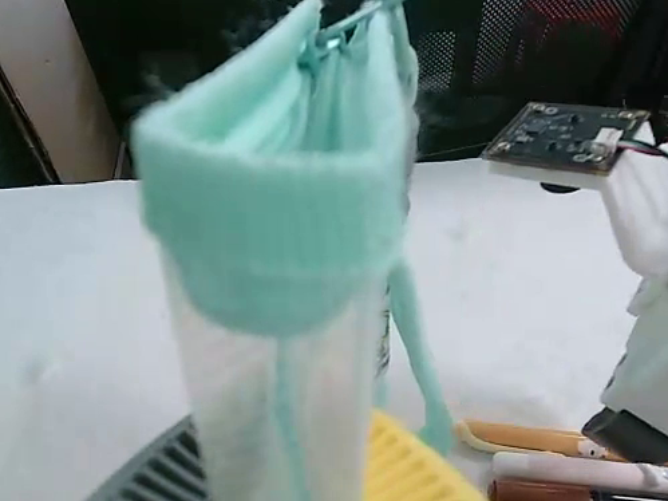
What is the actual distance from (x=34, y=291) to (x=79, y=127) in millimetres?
797

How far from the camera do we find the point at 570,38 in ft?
2.253

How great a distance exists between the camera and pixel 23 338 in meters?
0.343

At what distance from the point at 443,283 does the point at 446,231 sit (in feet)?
0.185

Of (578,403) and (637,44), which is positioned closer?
(578,403)

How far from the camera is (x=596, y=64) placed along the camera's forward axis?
0.708m

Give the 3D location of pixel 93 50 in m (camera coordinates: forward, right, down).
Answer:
(1.194, -0.473, -0.392)

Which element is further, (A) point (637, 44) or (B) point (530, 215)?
(A) point (637, 44)

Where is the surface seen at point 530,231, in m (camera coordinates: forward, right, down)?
(0.421, 0.134, -0.013)

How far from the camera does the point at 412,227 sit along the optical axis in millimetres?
425

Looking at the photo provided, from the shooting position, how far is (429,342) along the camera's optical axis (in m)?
0.337

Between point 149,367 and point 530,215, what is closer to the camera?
point 149,367

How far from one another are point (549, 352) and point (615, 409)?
11.8 cm

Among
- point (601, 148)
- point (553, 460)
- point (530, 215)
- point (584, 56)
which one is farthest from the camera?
point (584, 56)

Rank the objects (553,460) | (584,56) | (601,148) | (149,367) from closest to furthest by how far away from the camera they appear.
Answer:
(601,148) < (553,460) < (149,367) < (584,56)

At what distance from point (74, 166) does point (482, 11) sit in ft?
2.346

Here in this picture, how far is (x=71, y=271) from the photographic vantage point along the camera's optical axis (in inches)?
15.39

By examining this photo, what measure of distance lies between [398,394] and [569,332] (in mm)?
107

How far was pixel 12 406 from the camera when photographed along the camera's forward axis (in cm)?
30.4

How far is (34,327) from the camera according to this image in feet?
1.150

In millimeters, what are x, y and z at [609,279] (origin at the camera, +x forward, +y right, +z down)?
(379, 169, 18)

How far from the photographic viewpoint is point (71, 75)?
108.7 cm

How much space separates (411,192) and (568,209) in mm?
111
